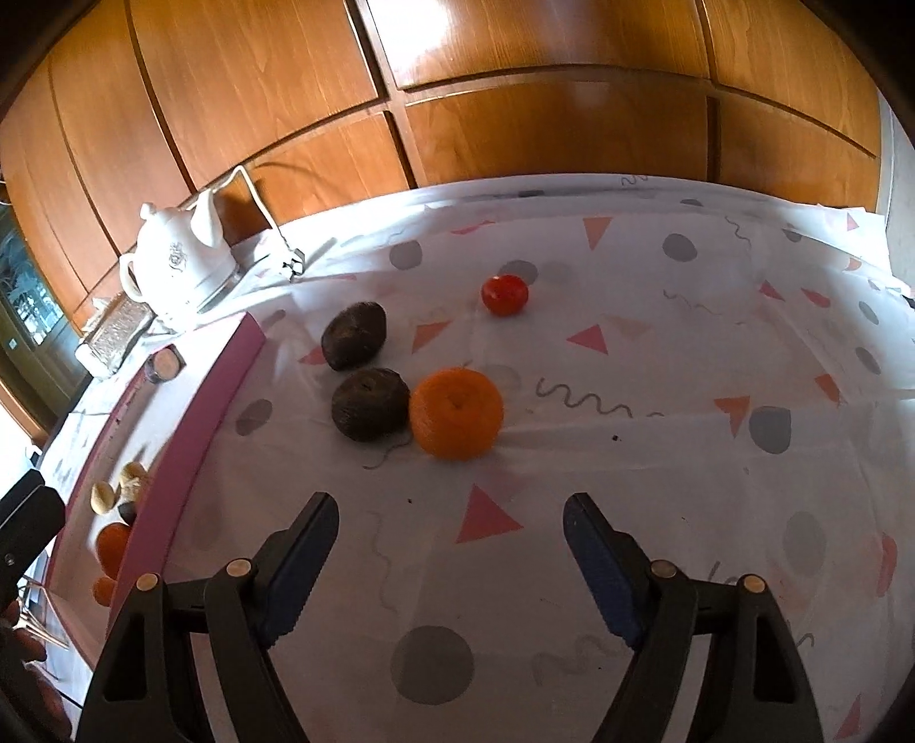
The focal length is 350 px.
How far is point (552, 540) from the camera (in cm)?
12.5
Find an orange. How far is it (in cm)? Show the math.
Position in the image: (456, 406)
Endpoints: (409, 413), (503, 413)
Apparent size = 503 − 409 = 94 px
Actual size ≈ 4.0 cm
Distance = focal length × actual size / apparent size = 350 × 4.0 / 94 = 14.9 cm
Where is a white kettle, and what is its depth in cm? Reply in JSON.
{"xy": [182, 262], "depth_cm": 33.5}
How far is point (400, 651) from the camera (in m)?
0.105
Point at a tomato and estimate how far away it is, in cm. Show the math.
Position in the image: (503, 295)
Endpoints: (482, 299), (528, 291)
Apparent size = √((528 − 482)² + (299 − 291)²) = 47 px
Actual size ≈ 3.0 cm
Distance = focal length × actual size / apparent size = 350 × 3.0 / 47 = 22.3 cm
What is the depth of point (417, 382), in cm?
20.1
